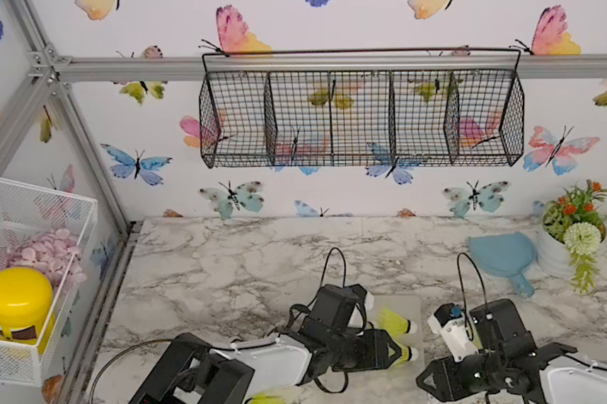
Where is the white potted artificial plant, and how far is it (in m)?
(574, 226), 1.021 m
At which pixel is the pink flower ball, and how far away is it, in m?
(56, 253), 0.705 m
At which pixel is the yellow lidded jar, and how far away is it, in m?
(18, 301), 0.641 m
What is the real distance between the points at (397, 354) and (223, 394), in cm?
45.9
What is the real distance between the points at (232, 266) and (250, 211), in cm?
15.6
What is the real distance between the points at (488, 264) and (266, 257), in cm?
48.6
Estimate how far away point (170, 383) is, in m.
0.538
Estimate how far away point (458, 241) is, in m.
1.207
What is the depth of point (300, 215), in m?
1.257
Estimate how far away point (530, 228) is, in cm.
123.4
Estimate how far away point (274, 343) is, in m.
0.688
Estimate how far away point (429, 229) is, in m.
1.239
